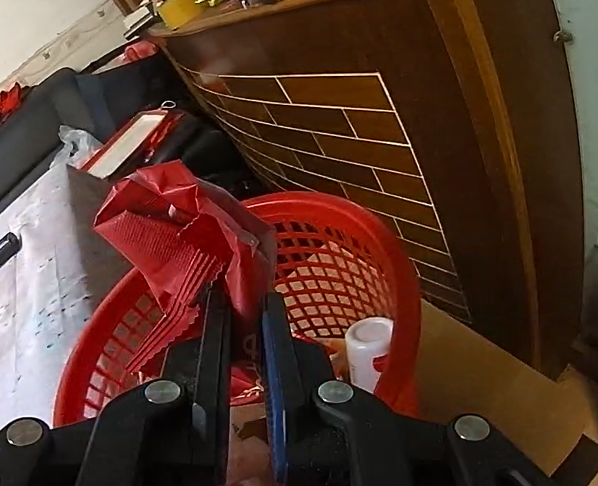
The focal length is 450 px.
Operator: Tell me the distance from the viewpoint to the point at (135, 448). [centimetres] A rough figure will do.
Robot: 6 cm
Operator: Please tell me whether the point at (559, 265) or the point at (329, 175) is farther from the camera.
Robot: the point at (329, 175)
Operator: What is the depth separation between the point at (528, 275) and the point at (112, 120), the farther of the two? [centimetres] A rough figure will do.
Robot: 80 cm
Operator: In this image, is the point at (126, 163) over 50 cm away from the camera? Return a boolean.
Robot: true
Operator: How far is the point at (446, 243) from where the picture was taken? [centimetres] A rough figure will do.
Robot: 64 cm
Operator: Judging from the image, how far is the point at (135, 448) from the point at (559, 265)? [centimetres] A rough figure will do.
Robot: 64 cm
Operator: Give an estimate of the distance between the point at (528, 275) and the point at (329, 175). [centimetres] A rough figure will do.
Robot: 38 cm
Operator: How far does the point at (112, 120) sit from the point at (126, 163)? [centimetres] A rough figure will do.
Robot: 27 cm
